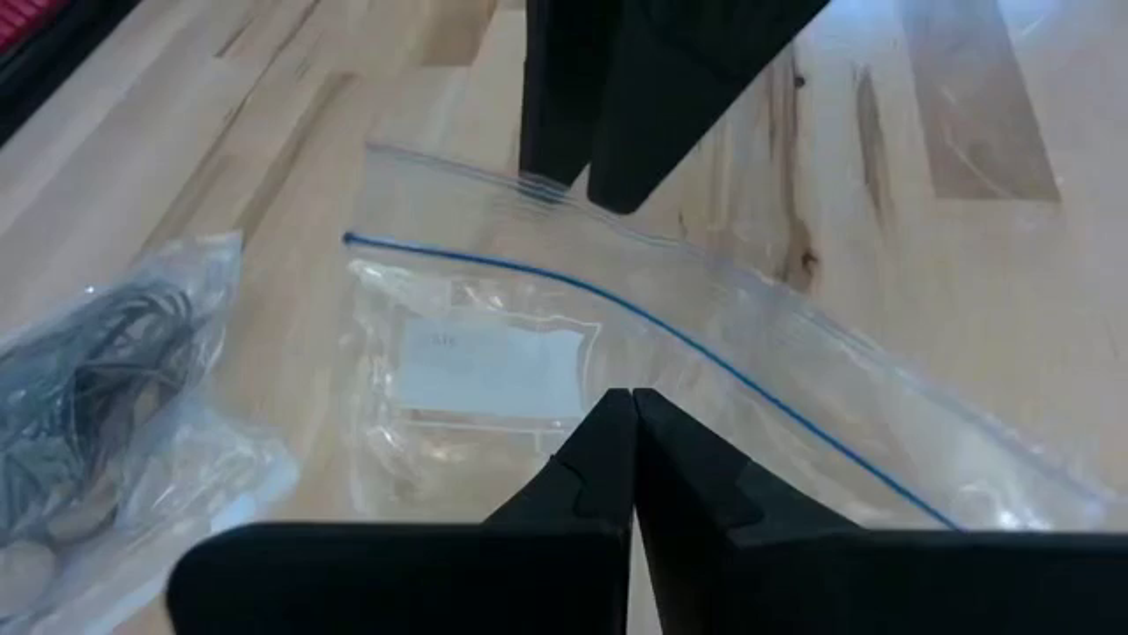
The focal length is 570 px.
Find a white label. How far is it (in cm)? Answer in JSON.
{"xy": [483, 369], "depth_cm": 21.4}
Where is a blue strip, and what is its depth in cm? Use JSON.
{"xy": [355, 239], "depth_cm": 25.7}
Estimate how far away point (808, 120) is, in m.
0.26
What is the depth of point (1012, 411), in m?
0.18
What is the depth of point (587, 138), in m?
0.15
